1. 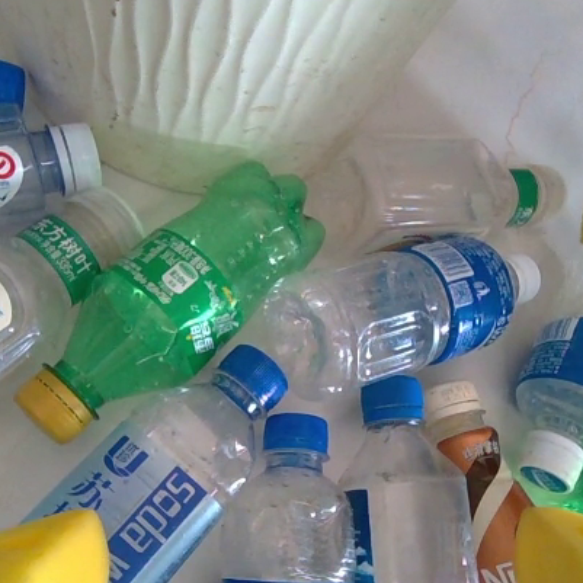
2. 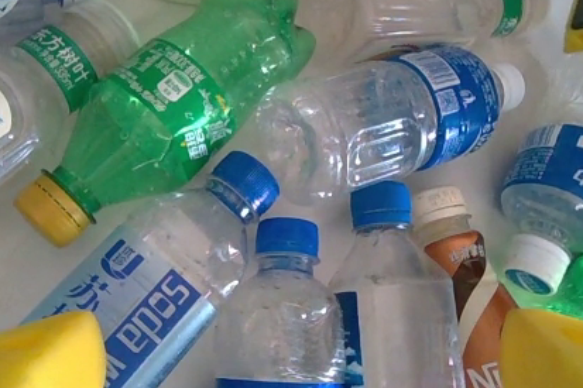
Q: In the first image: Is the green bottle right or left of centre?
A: left
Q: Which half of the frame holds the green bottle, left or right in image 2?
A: left
